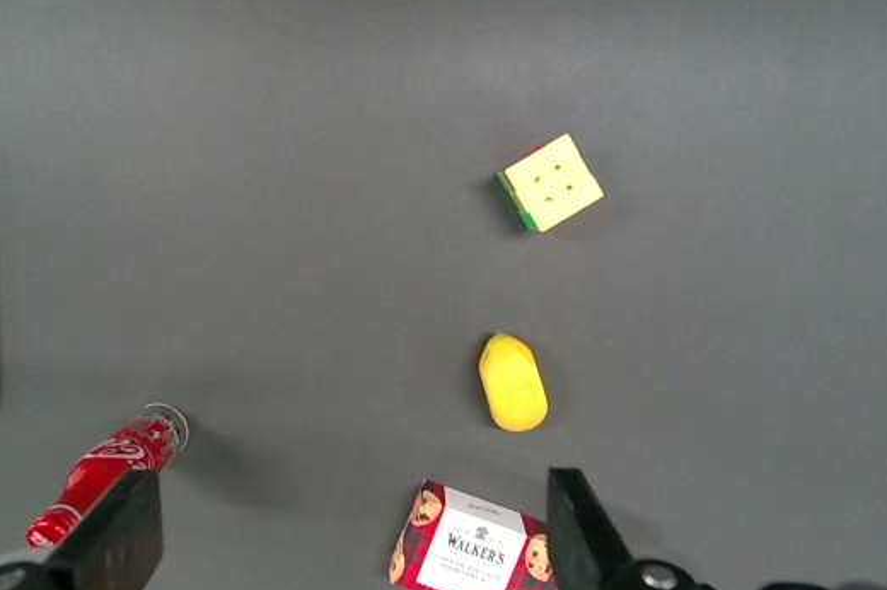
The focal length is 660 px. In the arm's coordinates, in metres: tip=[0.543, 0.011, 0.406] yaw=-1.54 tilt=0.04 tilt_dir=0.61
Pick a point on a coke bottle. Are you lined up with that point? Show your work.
Coke bottle: at (147, 442)
Going straight down, the gripper lands at: (391, 270)
Gap right in the image ≈ -0.193 m
Gap up in the image ≈ -0.127 m
Image right, in the arm's axes = (cos(yaw), sin(yaw)) = (cos(-1.54), sin(-1.54)) = (0.031, -1.000)
Image up, in the arm's axes = (-sin(yaw), cos(yaw)) = (1.000, 0.031)
Move = gap right · image right + gap up · image up = -0.193 · (0.031, -1.000) + (-0.127) · (1.000, 0.031) = (-0.133, 0.189) m
Goal = tip + move = (0.543, 0.011) + (-0.133, 0.189) = (0.410, 0.200) m
Length of the move = √((-0.133)² + 0.189²) = 0.231 m
Lined up (within 0.02 m)? 0.231 ≥ 0.02, so no
